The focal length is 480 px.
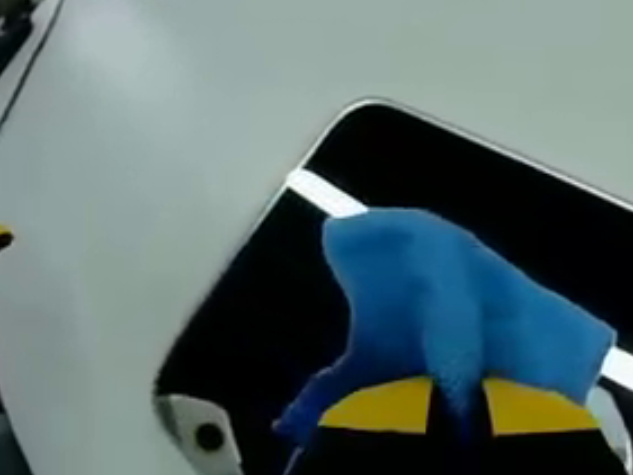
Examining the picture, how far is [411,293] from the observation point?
0.120m

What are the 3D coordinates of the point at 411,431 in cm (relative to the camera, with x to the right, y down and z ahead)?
(1.6, 3.8, 8.6)

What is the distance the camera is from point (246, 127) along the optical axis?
0.738ft

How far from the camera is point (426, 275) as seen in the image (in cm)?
11.9

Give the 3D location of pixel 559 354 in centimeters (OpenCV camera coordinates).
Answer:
(6.0, 3.2, 10.8)

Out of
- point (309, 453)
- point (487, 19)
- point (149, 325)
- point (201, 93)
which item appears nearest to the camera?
point (309, 453)

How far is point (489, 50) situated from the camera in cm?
17.9

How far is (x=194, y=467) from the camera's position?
166 millimetres

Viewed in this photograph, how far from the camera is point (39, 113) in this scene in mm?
365

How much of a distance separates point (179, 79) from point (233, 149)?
8.4 centimetres

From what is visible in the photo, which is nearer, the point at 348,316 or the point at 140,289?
the point at 348,316

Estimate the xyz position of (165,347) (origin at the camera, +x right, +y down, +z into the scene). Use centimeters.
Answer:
(-6.7, 4.9, 19.8)

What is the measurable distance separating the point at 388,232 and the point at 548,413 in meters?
0.061

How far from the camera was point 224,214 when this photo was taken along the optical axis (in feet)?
0.687

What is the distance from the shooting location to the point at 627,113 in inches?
5.56

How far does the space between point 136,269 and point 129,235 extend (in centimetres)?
2.2

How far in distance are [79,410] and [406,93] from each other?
221 mm

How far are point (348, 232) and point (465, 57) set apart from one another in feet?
0.349

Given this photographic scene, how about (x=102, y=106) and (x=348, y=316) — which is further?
(x=102, y=106)

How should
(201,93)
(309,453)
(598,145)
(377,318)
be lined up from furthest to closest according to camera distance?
(201,93)
(598,145)
(377,318)
(309,453)

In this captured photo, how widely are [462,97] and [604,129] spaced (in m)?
0.058

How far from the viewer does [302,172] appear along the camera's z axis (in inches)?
7.54

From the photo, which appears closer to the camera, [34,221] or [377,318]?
[377,318]
